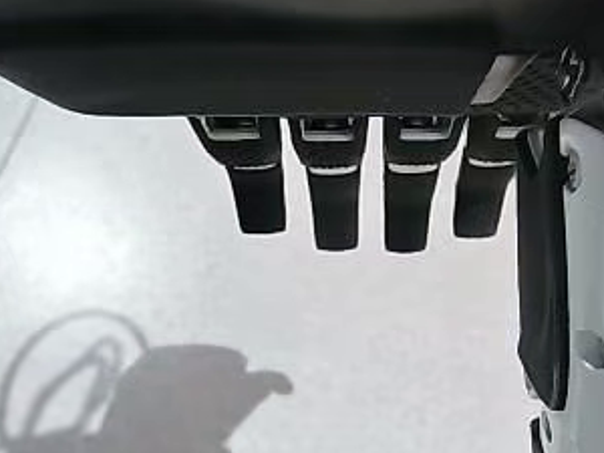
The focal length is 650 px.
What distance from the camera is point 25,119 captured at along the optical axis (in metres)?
0.445

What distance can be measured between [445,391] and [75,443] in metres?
0.241

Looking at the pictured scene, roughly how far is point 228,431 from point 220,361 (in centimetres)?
4.4

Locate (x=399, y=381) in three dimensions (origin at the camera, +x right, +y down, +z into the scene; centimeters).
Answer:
(6.8, 10.7, 44.2)

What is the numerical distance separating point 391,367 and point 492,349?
3.53 inches

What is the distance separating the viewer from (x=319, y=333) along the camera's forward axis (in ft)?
1.444

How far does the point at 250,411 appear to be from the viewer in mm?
399

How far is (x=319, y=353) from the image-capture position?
43.3 cm

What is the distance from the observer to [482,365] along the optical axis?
0.471m

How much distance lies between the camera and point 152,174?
1.499ft

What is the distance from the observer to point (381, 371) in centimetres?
44.2

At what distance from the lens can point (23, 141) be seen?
1.435 feet

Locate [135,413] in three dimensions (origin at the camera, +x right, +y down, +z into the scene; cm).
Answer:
(-9.4, 10.7, 38.0)

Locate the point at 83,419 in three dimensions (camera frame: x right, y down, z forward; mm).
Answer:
(-119, 107, 370)

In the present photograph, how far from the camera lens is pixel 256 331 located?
42.6 cm
